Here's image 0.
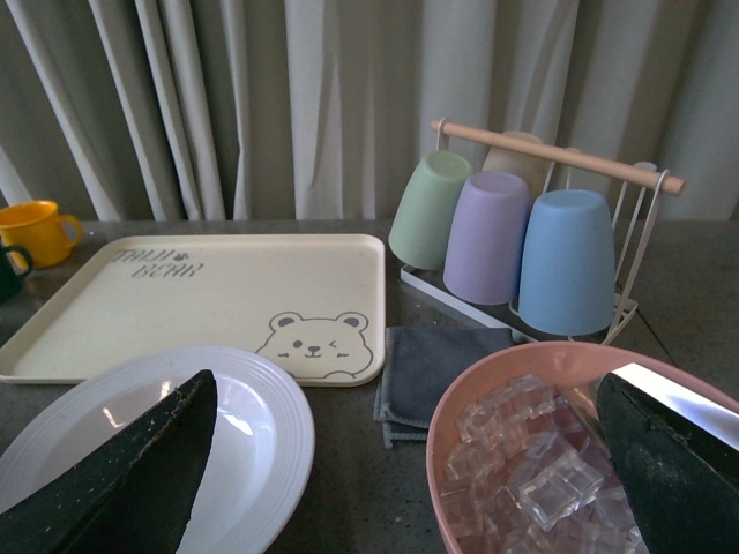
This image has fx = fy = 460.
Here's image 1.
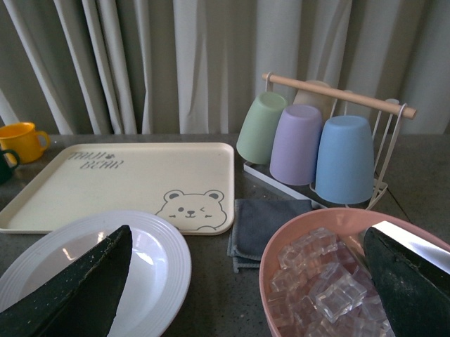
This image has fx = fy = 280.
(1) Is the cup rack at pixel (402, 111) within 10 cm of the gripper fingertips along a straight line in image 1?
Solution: No.
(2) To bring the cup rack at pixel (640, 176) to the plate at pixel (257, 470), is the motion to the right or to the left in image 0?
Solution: left
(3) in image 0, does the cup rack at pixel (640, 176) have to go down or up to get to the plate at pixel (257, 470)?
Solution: down
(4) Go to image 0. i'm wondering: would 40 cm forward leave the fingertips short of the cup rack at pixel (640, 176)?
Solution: No.
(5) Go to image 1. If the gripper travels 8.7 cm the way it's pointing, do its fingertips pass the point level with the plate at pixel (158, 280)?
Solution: No.
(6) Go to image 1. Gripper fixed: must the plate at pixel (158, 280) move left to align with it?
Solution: No.
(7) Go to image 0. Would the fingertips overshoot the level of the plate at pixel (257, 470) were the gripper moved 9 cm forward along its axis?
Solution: No.
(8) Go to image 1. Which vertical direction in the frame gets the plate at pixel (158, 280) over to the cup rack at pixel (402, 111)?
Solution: up
